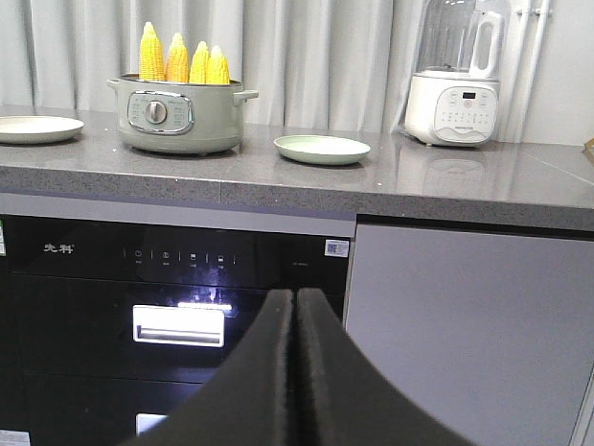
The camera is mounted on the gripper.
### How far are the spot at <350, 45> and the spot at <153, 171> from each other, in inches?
30.1 inches

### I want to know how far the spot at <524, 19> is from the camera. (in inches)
49.7 inches or so.

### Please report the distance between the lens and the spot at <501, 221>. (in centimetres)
Estimated at 78.6 centimetres.

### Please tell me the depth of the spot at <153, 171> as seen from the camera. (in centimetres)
Approximately 79.8 centimetres.

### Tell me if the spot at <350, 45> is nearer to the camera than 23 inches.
No.

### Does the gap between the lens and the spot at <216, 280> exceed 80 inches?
No.

